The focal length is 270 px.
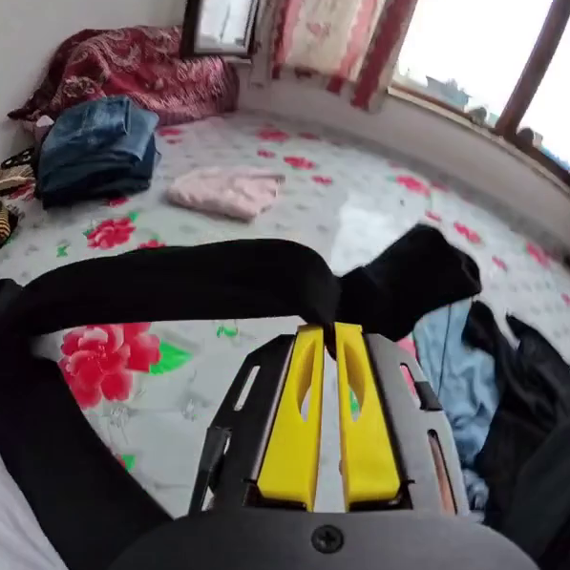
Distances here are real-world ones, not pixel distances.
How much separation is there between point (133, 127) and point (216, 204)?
0.37m

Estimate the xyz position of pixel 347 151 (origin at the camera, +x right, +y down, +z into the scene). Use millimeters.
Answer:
(308, -720, 1335)

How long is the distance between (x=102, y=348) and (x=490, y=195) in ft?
6.23

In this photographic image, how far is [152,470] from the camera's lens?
0.927 feet

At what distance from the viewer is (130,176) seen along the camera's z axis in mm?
737

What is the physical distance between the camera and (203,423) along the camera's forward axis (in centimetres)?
34.1

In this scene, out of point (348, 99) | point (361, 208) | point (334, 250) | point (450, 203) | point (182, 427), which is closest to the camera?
point (182, 427)

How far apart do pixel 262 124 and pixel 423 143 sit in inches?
37.01

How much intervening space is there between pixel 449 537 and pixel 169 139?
1.52m

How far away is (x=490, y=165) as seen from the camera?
120.6 centimetres

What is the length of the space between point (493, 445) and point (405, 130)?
1.61 m

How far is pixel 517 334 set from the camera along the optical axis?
539mm

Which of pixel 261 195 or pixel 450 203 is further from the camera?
pixel 450 203

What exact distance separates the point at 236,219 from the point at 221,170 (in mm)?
242

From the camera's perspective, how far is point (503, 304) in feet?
2.14

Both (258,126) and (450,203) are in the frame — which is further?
(258,126)

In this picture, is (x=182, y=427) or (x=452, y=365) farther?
(x=452, y=365)

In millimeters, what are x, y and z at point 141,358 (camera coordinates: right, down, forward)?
(-239, 111, 401)

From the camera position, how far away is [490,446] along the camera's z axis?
0.981ft

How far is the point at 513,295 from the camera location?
703 mm

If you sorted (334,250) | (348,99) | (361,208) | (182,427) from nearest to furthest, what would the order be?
(182,427), (334,250), (361,208), (348,99)

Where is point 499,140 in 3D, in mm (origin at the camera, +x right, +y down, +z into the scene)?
(1165, -892, 1121)

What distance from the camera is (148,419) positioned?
1.091ft
